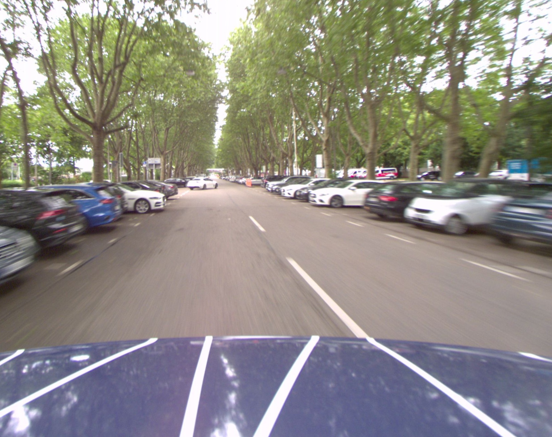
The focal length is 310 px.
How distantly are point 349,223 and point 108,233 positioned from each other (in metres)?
8.21

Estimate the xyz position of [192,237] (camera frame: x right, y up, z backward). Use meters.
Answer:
(-2.36, -0.54, -8.50)

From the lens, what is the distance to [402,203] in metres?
11.4

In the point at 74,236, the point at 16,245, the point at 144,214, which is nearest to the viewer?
the point at 16,245

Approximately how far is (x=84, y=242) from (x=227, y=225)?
4.55m

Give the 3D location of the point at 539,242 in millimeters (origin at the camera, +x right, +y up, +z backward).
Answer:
(4906, -383, -7447)

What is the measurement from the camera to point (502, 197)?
10.2 m

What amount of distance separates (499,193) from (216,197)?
16.6m

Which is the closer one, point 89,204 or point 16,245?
point 16,245

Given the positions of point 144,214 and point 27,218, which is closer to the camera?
point 27,218

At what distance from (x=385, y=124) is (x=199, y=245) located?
3974 centimetres

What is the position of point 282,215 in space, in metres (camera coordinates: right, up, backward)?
(0.11, 0.15, -13.51)

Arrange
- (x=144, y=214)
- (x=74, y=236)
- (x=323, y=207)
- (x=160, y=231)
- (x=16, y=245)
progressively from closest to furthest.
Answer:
1. (x=16, y=245)
2. (x=74, y=236)
3. (x=160, y=231)
4. (x=144, y=214)
5. (x=323, y=207)

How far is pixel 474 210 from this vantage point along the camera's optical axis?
31.5ft

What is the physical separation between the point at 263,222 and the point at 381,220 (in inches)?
181

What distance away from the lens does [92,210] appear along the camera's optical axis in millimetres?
7911

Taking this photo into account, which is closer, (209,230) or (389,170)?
(209,230)

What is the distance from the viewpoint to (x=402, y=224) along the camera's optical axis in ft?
40.5

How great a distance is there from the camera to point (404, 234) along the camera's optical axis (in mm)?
10402

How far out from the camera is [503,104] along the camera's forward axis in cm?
2643

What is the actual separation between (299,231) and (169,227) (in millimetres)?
4162

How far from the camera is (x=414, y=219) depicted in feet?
34.5

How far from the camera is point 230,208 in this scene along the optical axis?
614 inches
